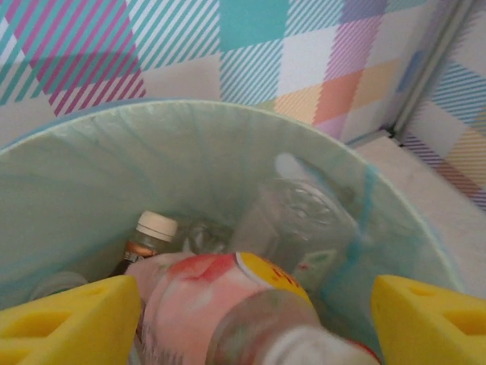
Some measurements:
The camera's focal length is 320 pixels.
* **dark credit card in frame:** No.
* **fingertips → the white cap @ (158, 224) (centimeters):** 17.2
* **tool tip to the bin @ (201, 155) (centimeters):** 15.6
